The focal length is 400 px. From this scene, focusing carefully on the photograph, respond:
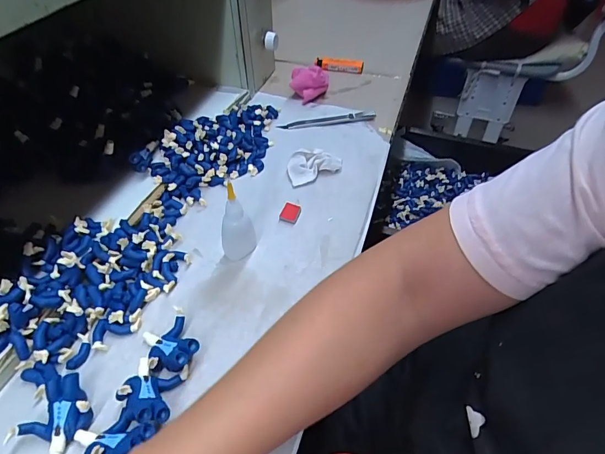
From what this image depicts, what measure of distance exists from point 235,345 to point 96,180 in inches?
10.40

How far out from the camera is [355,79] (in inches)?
25.12

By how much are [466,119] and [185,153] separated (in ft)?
3.750

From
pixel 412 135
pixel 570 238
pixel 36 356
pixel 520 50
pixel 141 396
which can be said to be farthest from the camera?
pixel 520 50

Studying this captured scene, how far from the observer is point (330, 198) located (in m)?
0.452

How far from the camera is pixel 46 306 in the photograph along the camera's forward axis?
1.093 ft

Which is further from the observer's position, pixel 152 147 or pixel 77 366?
pixel 152 147

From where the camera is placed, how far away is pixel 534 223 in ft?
0.751

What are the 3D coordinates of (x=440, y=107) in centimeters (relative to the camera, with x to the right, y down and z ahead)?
(56.2, -48.6, 164.1)

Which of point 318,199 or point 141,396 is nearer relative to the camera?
point 141,396

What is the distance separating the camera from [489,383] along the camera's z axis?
259mm

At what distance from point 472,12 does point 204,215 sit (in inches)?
39.93

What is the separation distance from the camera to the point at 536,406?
221 millimetres

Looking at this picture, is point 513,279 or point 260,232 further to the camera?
point 260,232

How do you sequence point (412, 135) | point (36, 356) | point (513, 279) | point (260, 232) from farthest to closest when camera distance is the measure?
point (412, 135)
point (260, 232)
point (36, 356)
point (513, 279)

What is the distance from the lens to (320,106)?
1.927 feet

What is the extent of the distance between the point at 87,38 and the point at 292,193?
0.390 meters

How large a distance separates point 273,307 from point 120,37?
468 mm

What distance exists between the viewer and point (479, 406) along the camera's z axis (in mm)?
266

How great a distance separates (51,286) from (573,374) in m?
0.381

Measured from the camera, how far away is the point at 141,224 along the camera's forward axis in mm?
417

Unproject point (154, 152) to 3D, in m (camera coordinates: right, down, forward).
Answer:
(-0.180, -0.091, 0.489)

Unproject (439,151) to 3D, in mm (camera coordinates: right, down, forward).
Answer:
(278, -154, 818)
